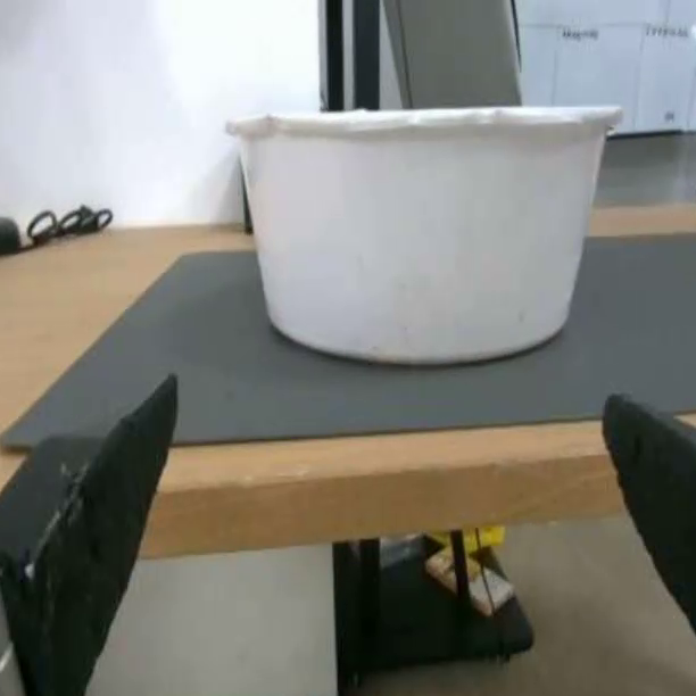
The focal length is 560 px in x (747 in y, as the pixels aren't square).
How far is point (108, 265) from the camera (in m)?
0.58
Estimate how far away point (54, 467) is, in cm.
9.5
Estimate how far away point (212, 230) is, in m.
0.77
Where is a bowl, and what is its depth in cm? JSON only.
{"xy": [425, 229], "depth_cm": 26.4}
